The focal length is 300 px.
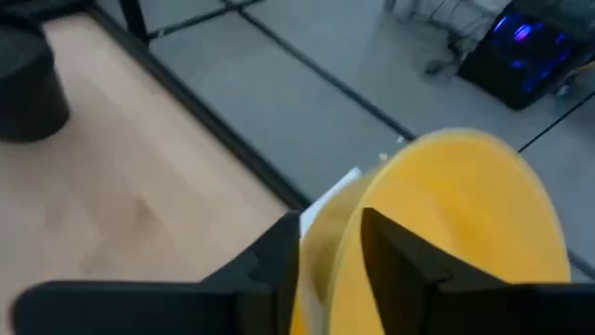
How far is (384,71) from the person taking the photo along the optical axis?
75.00 inches

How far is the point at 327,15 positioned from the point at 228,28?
73.9 centimetres

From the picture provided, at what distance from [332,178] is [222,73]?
33.18 inches

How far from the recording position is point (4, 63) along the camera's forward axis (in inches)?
11.04

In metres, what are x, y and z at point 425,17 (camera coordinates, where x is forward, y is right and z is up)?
(2.277, 0.965, 1.156)

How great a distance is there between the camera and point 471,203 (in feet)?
0.471

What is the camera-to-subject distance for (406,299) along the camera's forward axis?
0.228 ft

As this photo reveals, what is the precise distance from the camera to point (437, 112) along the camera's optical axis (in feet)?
5.818

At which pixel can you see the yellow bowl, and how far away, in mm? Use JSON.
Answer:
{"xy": [465, 214], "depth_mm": 147}

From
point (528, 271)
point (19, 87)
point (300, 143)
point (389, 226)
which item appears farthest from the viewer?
point (300, 143)

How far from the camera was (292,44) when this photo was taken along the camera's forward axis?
190.4 cm

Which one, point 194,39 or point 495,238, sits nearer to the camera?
point 495,238

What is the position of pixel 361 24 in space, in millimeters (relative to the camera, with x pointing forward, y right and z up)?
(2164, 451, 1041)

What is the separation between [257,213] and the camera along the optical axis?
13.25 inches

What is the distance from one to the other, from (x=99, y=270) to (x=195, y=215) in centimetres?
9.9

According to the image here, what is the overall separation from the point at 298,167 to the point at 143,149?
1050 millimetres

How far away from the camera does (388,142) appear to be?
61.92 inches

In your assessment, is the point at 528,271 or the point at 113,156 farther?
the point at 113,156
